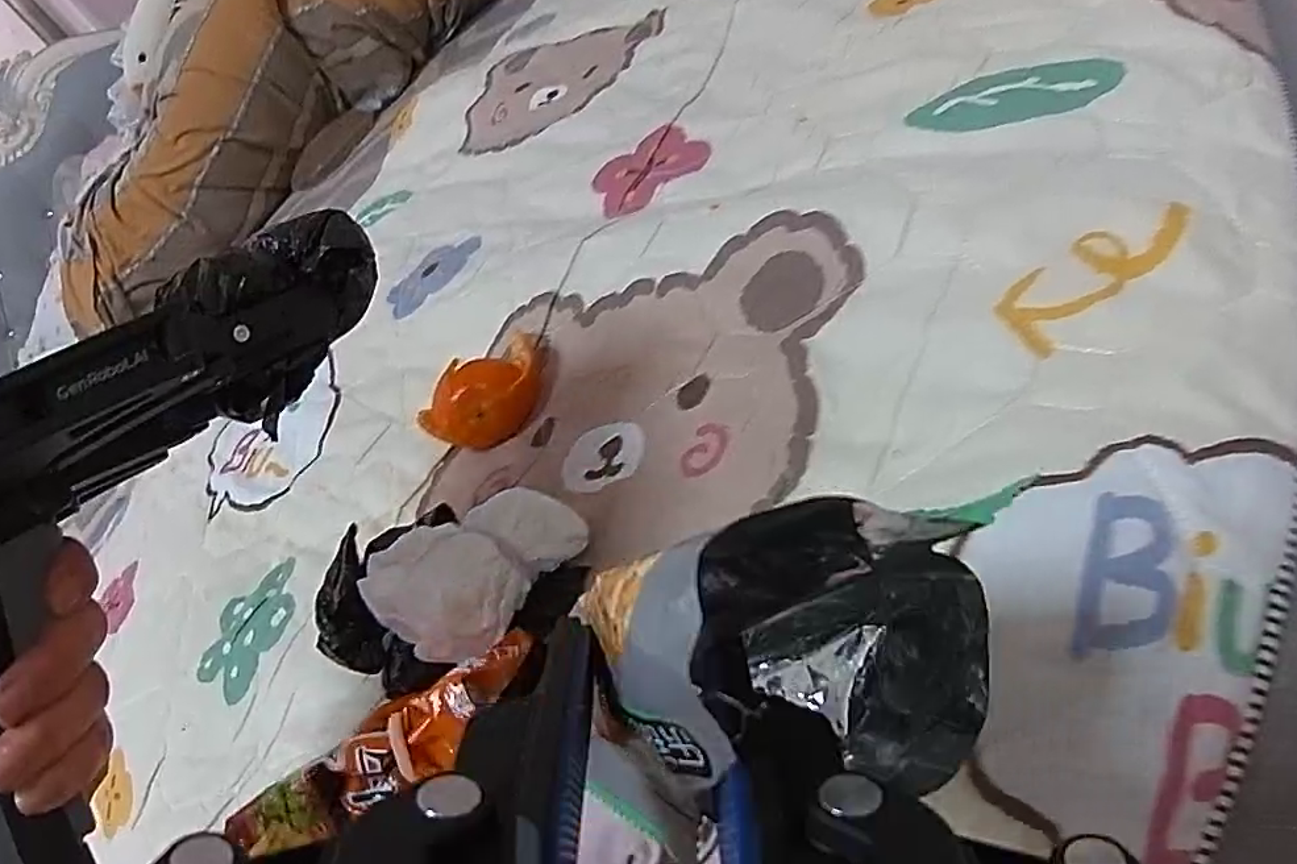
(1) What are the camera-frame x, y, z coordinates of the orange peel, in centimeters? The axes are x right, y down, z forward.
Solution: (-7.9, -1.8, 38.5)
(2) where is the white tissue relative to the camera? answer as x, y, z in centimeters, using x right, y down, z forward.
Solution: (-6.8, 5.2, 28.4)
